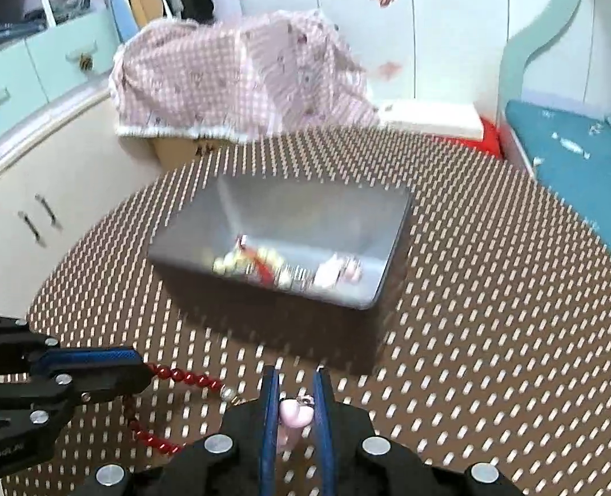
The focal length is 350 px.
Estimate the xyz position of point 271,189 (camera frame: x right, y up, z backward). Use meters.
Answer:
(-0.025, 0.044, -0.261)

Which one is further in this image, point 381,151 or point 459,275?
point 381,151

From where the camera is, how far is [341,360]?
20.7 centimetres

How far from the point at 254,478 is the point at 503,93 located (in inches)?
62.93

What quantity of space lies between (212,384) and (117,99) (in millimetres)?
1050

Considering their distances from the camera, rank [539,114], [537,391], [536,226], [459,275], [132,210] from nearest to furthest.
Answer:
[537,391], [459,275], [536,226], [132,210], [539,114]

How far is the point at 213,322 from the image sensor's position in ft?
0.785

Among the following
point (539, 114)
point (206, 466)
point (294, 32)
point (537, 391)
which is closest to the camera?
point (206, 466)

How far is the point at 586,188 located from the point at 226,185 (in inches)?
40.16

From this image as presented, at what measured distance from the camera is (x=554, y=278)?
0.243 m

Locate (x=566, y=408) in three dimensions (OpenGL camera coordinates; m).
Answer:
(0.171, -0.097, -0.163)

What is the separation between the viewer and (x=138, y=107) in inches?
38.30

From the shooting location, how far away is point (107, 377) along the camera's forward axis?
0.148 m

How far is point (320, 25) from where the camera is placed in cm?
108.2

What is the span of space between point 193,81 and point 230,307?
2.940 ft

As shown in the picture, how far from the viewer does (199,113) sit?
0.971 m

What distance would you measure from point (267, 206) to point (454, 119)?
4.003ft

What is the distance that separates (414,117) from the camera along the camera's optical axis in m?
1.244

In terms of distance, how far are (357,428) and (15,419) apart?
5.11 inches

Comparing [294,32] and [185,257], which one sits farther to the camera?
[294,32]

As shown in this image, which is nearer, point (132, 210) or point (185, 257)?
point (185, 257)

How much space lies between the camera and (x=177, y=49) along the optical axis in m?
0.838

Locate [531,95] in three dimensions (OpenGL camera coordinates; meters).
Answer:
(0.956, 0.681, -1.172)
